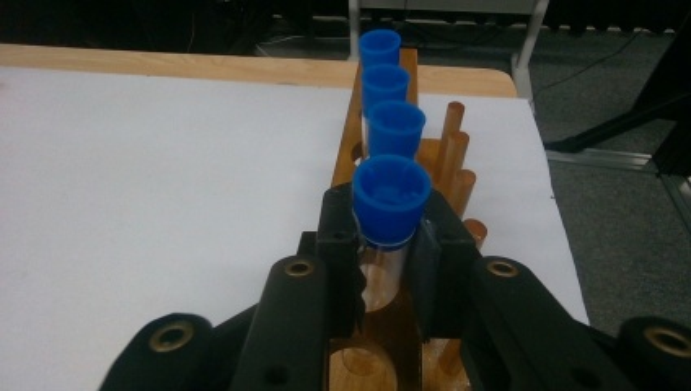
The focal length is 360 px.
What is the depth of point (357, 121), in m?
0.169
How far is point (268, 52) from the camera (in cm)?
183.4
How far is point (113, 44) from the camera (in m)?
1.384
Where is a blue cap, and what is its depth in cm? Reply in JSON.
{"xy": [377, 210], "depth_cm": 7.8}
